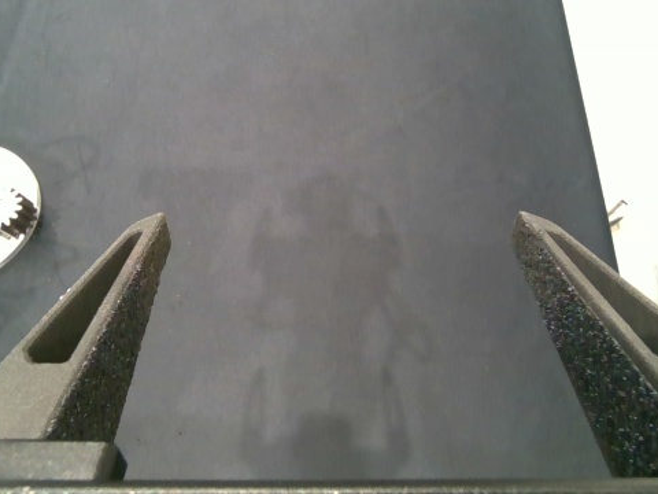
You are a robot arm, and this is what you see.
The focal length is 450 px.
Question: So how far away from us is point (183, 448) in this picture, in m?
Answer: 0.347 meters.

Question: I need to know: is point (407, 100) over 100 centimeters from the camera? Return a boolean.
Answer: False

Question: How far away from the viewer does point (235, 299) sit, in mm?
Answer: 388 millimeters.

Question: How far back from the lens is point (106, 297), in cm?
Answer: 8.9 centimeters.

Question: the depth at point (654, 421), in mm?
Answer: 76 millimeters.

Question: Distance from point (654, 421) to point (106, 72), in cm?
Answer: 52.6 centimeters.

